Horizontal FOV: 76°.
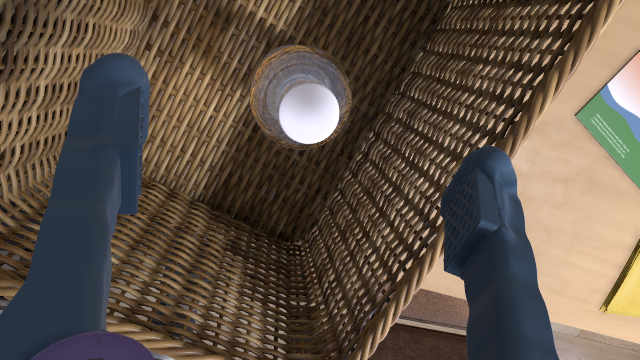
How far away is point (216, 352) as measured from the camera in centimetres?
26.9

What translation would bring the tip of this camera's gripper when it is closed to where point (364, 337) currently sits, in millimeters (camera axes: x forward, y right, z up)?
(139, 33, -119)

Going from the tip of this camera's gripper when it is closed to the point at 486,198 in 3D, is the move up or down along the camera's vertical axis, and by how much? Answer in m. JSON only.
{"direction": "down", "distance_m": 0.019}

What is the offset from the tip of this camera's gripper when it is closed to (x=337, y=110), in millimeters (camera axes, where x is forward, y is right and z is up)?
(67, 12, 21)

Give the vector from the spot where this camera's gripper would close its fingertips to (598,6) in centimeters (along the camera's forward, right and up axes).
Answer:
(8.3, 15.1, 7.9)

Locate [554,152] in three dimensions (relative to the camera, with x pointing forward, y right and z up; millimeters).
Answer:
(459, 263, 31)

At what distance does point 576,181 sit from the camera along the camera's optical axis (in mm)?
474

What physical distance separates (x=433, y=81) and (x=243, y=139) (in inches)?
7.41

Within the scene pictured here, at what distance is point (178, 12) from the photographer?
1.206ft

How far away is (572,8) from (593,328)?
48.2cm

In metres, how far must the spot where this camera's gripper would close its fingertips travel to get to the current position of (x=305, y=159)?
0.287

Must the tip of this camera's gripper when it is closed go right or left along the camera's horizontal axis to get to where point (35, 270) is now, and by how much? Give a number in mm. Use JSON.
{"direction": "left", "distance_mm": 42}

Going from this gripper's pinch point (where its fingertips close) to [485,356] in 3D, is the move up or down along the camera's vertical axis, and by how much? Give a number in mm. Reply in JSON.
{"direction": "down", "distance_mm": 50}

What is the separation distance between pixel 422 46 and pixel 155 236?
0.991 ft

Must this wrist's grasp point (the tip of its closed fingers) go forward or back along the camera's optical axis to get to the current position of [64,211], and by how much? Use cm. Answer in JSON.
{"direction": "back", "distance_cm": 6.1}

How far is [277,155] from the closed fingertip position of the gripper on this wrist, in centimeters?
28.8

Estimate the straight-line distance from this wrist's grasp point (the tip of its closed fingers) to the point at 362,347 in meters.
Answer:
0.188

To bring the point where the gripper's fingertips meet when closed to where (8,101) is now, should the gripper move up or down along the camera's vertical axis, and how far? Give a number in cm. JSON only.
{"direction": "up", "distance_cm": 3.2}

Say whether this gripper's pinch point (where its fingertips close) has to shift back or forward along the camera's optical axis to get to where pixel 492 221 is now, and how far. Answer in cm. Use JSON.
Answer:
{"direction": "back", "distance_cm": 2.8}

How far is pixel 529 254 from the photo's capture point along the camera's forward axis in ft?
0.337
